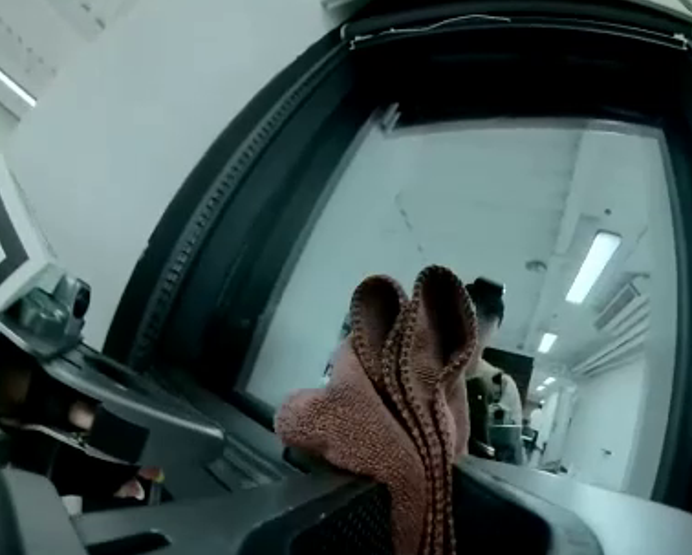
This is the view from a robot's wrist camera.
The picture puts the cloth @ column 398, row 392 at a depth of 87 millimetres.
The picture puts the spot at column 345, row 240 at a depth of 717 millimetres.
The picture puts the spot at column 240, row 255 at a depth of 472 millimetres.
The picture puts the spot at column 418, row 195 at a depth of 2502 millimetres.
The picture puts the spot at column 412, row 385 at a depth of 87 millimetres.
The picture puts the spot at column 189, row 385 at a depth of 355 millimetres.
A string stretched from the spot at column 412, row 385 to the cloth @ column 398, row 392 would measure 6 millimetres.
